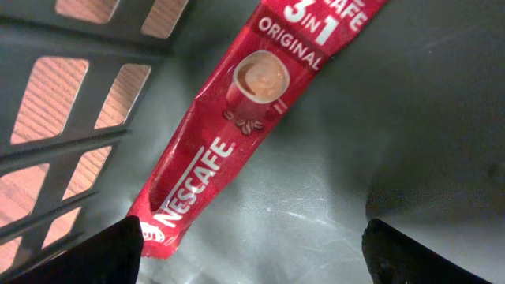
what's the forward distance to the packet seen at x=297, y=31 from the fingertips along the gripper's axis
roughly 20mm
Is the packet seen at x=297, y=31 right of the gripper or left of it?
right
